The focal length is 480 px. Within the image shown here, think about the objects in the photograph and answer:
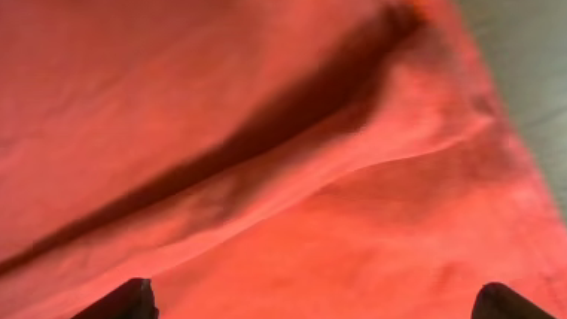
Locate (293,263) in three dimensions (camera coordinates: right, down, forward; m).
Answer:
(0.005, 0.048, 0.231)

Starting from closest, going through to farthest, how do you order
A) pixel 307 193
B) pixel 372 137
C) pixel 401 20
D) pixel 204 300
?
pixel 401 20 → pixel 372 137 → pixel 307 193 → pixel 204 300

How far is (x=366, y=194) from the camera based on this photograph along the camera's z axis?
0.668ft

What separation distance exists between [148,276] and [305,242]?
3.51 inches

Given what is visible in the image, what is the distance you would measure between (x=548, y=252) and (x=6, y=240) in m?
0.269

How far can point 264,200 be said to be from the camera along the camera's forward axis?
217mm

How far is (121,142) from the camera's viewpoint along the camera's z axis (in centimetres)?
22.2

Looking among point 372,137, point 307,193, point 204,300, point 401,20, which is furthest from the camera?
point 204,300

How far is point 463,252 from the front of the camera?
20.6 cm

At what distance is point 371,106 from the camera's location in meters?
0.184

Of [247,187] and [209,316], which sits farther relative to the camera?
[209,316]

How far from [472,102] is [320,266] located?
0.337 ft

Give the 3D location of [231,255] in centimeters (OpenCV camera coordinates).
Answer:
(-2.4, 4.6, 23.8)

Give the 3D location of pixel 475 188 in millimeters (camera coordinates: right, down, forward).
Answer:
(78, 12, 191)

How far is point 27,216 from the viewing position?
25.8 cm

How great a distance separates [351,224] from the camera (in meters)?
0.213

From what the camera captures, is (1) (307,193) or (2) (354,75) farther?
(1) (307,193)

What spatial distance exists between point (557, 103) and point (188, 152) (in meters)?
0.150

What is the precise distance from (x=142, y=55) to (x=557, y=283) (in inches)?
7.86

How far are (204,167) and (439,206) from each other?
103 mm

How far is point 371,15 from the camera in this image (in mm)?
169

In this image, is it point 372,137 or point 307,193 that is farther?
point 307,193

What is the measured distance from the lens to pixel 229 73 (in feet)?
0.634
